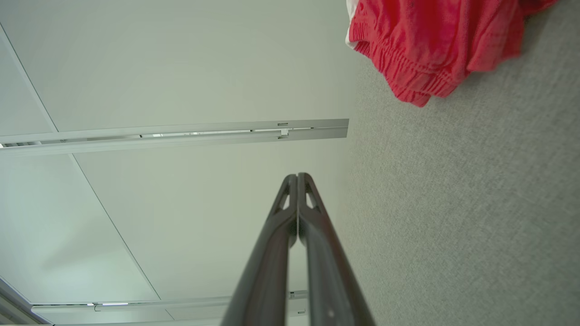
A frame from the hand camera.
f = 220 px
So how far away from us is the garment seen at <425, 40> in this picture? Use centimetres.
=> 11.7 centimetres
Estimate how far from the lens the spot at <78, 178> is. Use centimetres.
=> 88.1 centimetres
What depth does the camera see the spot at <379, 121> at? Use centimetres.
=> 27.5 centimetres
